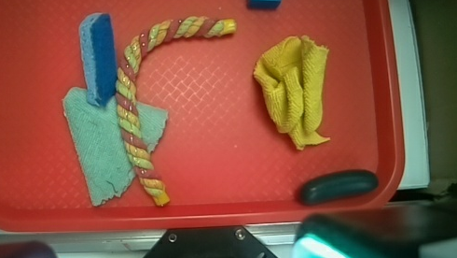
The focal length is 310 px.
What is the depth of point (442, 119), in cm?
27.8
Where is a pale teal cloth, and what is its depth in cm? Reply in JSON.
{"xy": [102, 152], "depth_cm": 27.5}
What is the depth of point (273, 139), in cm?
28.7
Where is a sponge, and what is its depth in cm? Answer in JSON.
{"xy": [98, 55], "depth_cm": 25.2}
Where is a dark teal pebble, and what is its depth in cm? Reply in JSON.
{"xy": [338, 186], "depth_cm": 27.1}
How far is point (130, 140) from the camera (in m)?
0.268
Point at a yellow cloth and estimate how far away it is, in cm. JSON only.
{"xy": [293, 92], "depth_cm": 24.3}
